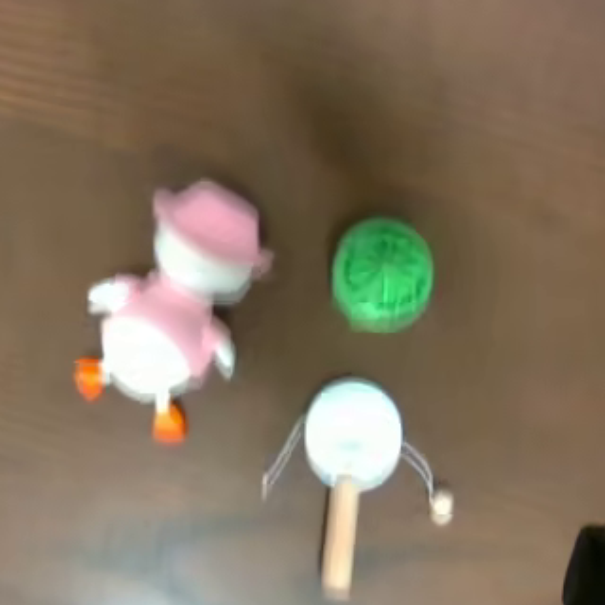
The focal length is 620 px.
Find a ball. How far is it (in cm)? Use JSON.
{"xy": [384, 269], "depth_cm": 30.6}
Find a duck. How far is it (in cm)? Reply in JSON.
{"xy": [171, 322], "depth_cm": 28.5}
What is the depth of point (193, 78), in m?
0.350
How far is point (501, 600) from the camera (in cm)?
31.6
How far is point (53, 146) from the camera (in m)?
0.341
